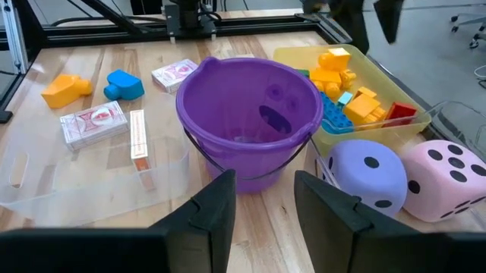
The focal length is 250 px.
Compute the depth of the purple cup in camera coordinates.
Approximately 38.4 centimetres.
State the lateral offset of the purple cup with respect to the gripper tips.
Left by 0.5 centimetres.
